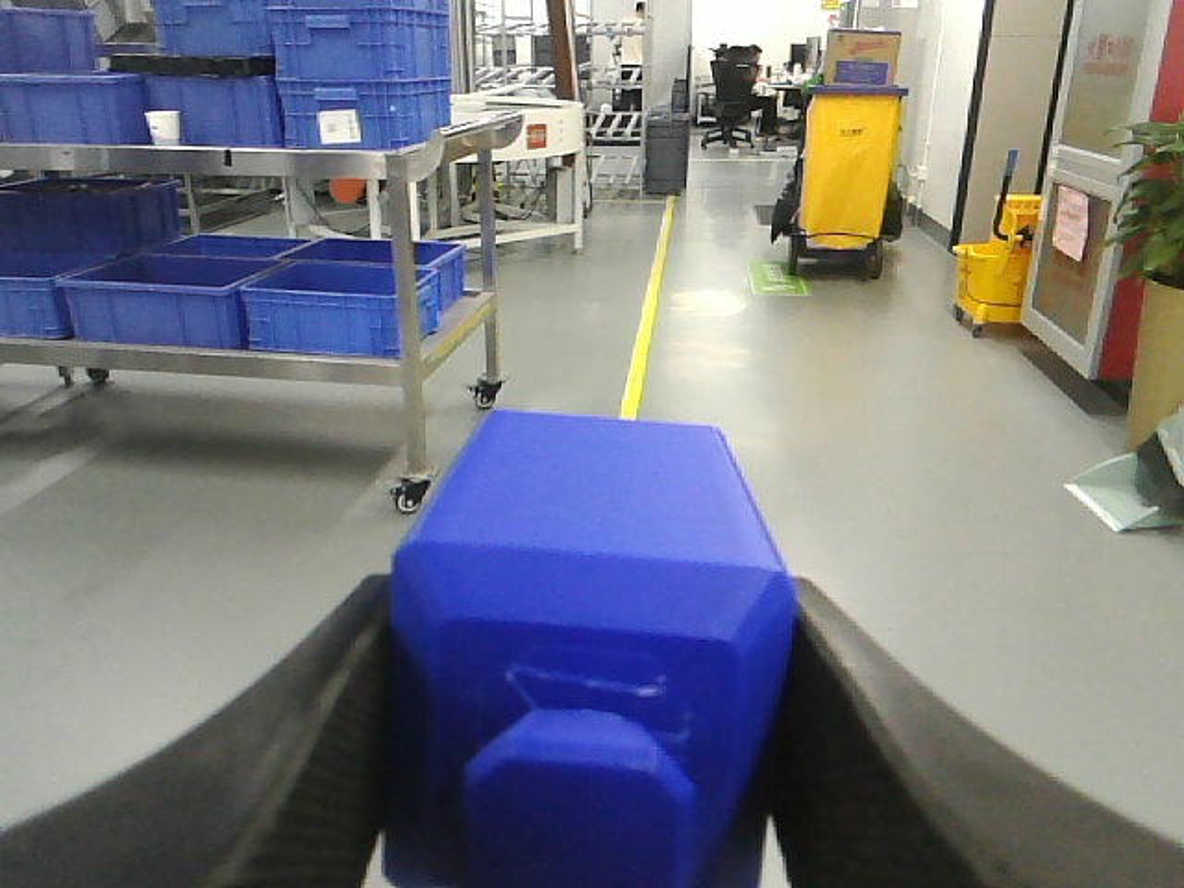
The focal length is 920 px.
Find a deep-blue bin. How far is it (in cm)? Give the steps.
Pixel: (589, 563)
Edges: (396, 646), (786, 653)
Span in the image = sqrt((786 - 396)**2 + (653 - 646)**2) = 390 px
Real span ~ 4.3 cm
Depth = focal length * real span / span in the image = 920 * 4.3 / 390 = 10.1 cm
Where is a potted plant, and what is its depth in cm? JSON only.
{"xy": [1149, 217], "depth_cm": 243.6}
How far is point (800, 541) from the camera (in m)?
2.212
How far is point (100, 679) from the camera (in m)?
1.704
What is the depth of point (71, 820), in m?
0.066
